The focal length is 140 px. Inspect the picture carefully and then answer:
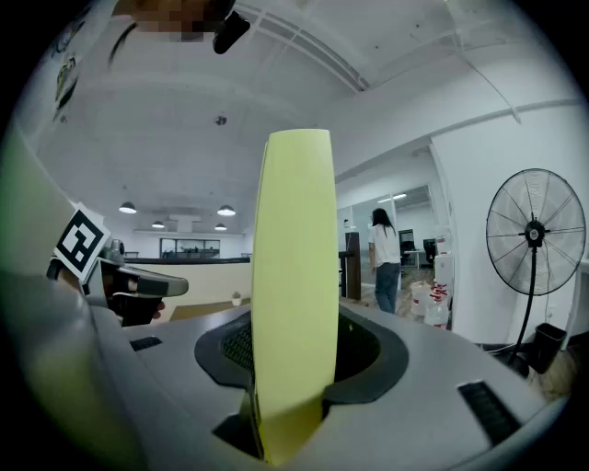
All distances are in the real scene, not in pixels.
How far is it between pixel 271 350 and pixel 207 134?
366.2 centimetres

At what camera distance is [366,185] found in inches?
143.01

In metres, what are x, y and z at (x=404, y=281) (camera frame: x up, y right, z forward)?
(-1.308, 2.943, 3.296)

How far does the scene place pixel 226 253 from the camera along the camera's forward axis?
5.601 meters

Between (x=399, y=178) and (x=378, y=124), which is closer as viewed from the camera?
(x=378, y=124)

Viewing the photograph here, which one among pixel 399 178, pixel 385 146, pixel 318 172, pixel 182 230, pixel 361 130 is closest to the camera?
pixel 318 172

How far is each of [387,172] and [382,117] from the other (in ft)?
7.035

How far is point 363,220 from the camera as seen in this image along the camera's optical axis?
373.9 centimetres

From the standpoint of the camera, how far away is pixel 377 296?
5.279 ft

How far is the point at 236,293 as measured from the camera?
2.544ft

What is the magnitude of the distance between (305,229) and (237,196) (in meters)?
5.475

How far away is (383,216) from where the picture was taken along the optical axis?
166.7 cm

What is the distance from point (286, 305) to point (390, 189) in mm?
4023

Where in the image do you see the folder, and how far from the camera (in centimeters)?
(295, 275), 7.4 centimeters

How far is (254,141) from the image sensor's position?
8.913 ft

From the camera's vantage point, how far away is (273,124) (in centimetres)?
238.4

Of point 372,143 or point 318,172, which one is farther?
point 372,143

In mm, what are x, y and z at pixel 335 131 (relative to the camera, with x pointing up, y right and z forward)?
(1803, 605, 2043)
